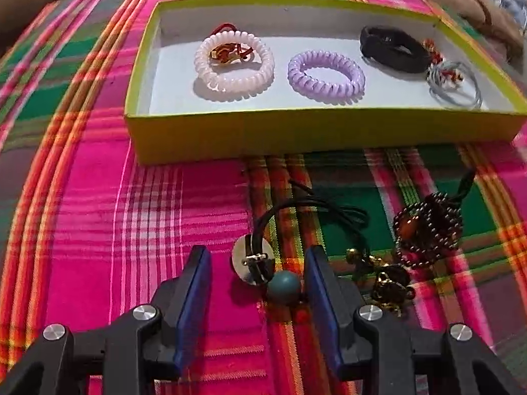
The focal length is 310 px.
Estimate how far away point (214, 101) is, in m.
0.185
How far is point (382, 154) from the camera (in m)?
0.171
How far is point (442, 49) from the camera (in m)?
0.262
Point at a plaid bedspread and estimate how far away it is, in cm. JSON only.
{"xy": [41, 222], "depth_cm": 12.7}
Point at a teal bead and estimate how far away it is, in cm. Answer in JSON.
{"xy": [284, 286], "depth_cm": 11.2}
